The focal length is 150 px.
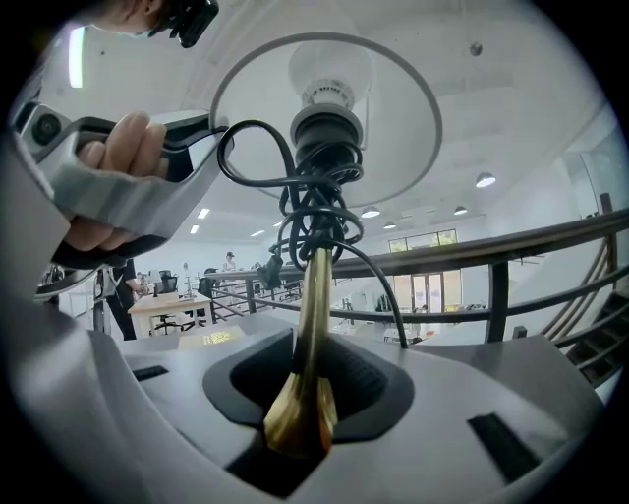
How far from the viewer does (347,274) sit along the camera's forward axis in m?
0.57

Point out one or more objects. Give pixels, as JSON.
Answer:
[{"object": "brass stem", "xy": [313, 286]}]

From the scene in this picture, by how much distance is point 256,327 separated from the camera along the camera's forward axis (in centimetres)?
60.4

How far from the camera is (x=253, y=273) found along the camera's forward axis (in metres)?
1.04

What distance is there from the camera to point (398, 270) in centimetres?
45.7

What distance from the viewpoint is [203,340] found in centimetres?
38.3

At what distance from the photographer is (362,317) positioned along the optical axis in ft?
1.83

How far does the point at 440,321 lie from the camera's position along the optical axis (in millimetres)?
367

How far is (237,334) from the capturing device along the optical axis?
1.424 feet
